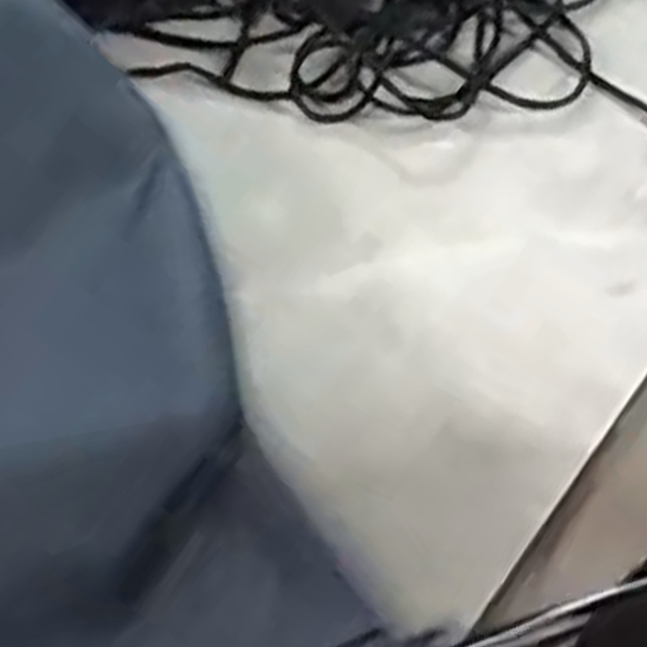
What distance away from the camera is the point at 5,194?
41.4 centimetres

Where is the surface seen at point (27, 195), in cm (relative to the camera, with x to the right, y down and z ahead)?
(-10.1, -4.5, 41.4)

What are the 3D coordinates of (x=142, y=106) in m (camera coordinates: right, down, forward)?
(-0.069, -0.083, 0.453)

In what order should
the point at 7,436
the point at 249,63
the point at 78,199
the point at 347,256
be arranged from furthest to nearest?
the point at 249,63 > the point at 347,256 > the point at 78,199 > the point at 7,436

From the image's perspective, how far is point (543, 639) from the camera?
31.1cm

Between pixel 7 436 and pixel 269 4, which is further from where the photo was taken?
pixel 269 4

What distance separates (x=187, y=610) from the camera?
330 millimetres

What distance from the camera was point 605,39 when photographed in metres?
0.505

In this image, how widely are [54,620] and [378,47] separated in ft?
0.937

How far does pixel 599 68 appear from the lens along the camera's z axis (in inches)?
19.60

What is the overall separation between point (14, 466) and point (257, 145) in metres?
0.182

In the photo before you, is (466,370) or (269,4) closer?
(466,370)

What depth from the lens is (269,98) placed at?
50.3cm

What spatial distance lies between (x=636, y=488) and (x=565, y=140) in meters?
0.149

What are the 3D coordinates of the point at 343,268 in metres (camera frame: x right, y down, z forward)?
(0.008, -0.022, 0.459)

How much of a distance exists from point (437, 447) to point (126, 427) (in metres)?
0.111

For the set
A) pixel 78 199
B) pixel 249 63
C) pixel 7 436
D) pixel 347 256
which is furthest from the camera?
pixel 249 63

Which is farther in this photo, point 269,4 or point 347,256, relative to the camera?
point 269,4

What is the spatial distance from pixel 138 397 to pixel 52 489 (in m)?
0.038

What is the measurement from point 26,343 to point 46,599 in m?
0.087

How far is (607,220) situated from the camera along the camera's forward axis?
46.0 centimetres

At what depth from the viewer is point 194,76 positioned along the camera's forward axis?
0.509 m

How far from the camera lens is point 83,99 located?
43.7 centimetres
